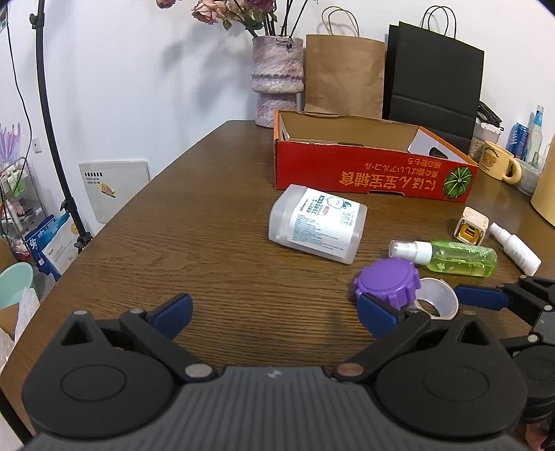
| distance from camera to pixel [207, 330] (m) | 0.18 |
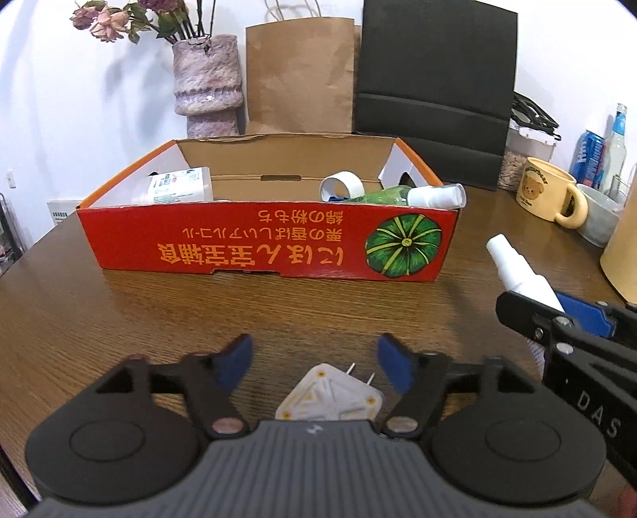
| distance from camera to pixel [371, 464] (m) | 0.05 |
